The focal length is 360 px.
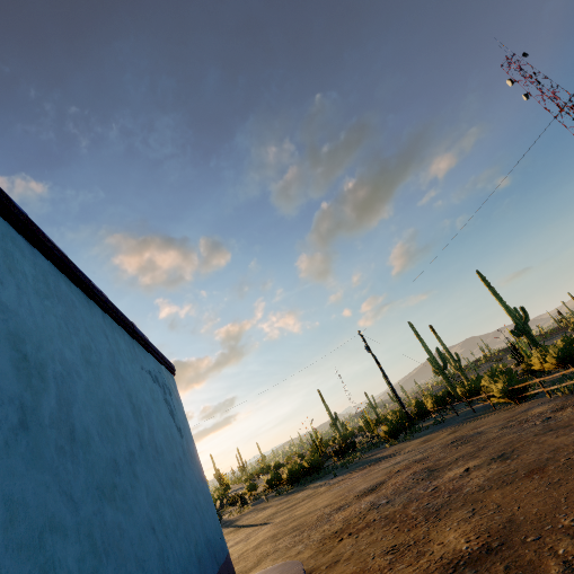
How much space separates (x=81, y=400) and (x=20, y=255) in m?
1.54

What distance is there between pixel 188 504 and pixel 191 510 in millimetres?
100

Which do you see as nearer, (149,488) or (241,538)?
(149,488)

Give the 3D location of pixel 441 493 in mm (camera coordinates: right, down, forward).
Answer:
(3250, 4407, 7872)

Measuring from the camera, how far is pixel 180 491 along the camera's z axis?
5651 millimetres

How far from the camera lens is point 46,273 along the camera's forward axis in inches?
149

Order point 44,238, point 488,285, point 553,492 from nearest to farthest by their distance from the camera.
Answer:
point 44,238 → point 553,492 → point 488,285

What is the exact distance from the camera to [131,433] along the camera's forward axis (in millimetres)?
4448

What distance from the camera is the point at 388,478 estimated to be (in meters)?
12.6

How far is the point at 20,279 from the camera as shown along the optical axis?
10.4 feet

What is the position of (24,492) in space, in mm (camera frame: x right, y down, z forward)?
(-1669, 1301, 2167)

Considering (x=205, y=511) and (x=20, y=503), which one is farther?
(x=205, y=511)

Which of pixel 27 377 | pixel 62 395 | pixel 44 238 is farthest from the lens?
pixel 44 238

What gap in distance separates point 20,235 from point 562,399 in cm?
1736

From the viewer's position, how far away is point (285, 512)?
54.3 ft

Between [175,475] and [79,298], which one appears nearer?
[79,298]

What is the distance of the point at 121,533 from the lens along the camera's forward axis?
10.5ft

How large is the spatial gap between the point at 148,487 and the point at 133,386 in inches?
60.2

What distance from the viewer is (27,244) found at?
3.59 metres

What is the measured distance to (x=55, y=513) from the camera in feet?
7.85

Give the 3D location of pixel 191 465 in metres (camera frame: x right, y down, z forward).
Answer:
(-1.94, 3.57, 7.07)

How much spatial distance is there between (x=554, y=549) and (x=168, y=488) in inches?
183

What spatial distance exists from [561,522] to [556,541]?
442 millimetres
